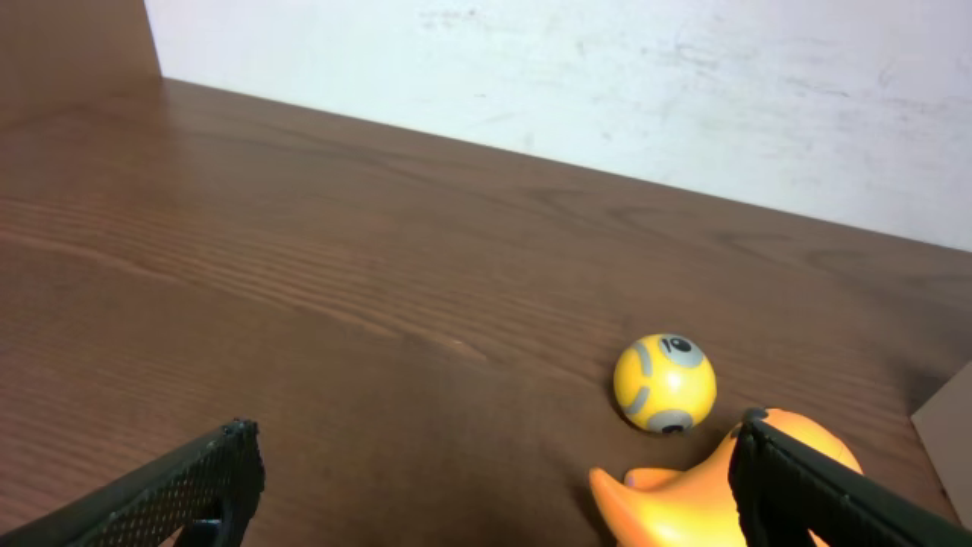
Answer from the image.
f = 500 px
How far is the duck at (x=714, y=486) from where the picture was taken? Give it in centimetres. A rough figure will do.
21 centimetres
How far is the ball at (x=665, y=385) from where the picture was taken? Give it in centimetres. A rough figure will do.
27 centimetres
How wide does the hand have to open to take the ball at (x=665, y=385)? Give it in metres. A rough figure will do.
0.06 metres
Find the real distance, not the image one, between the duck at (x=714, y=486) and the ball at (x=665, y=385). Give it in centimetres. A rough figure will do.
7 centimetres
